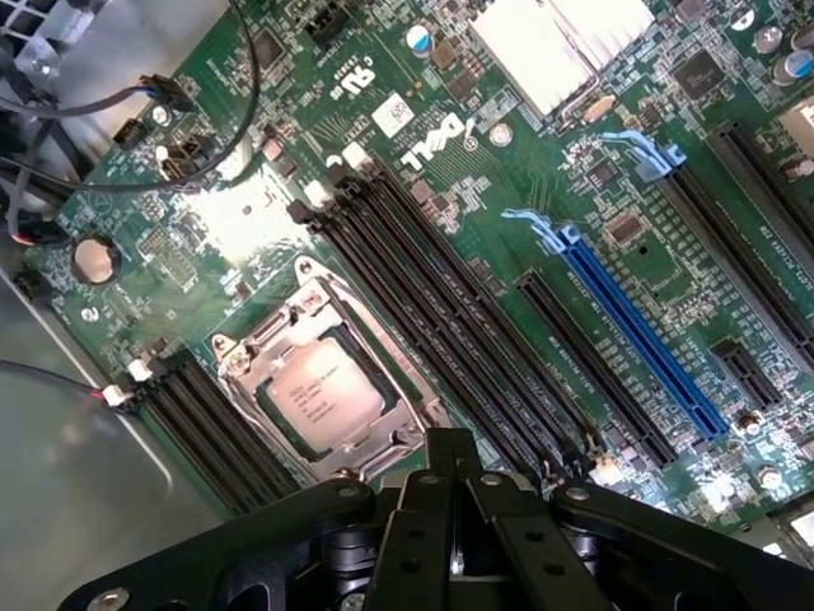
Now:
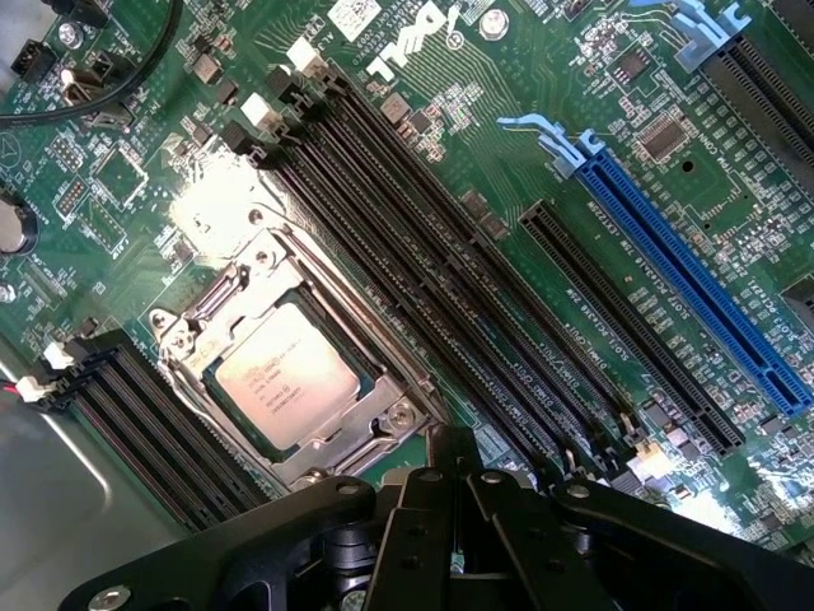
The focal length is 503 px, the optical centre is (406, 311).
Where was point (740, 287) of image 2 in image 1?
[680, 342]
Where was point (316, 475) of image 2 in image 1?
[343, 473]
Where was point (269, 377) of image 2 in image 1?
[311, 394]
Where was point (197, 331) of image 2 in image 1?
[253, 355]
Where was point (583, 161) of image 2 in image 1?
[563, 247]
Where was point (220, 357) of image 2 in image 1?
[271, 376]
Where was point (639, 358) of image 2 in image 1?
[601, 392]
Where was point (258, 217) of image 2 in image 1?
[308, 267]
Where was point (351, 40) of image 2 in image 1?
[389, 136]
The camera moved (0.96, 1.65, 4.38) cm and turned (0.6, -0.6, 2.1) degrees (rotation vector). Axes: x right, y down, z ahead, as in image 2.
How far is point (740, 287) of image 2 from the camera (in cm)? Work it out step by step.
Match in image 1: (680, 342)
Lens distortion: small
Corrected for the turn = (680, 342) rotated by (-0.6, 0.6, -2.1) degrees = (688, 337)
Parallax in x = 688 - 740 = -52 px
Pixels from centre = 688 - 406 = 282 px
Depth = (focal length · move right - pixels from centre · move ahead) / parallax = (503 · 0.96 - 282 · 4.38) / (-52) = (482.88 - 1235.16) / (-52) = -752.28 / (-52) = 14.5 cm
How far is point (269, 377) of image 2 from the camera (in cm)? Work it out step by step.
Match in image 1: (311, 394)
Lens distortion: small
Corrected for the turn = (311, 394) rotated by (-0.6, 0.6, -2.1) degrees = (319, 403)
Parallax in x = 319 - 269 = 50 px
Pixels from centre = 319 - 406 = -87 px
Depth = (focal length · move right - pixels from centre · move ahead) / parallax = (503 · 0.96 - (-87) · 4.38) / 50 = (482.88 - (-381.06)) / 50 = 863.94 / 50 = 17.3 cm
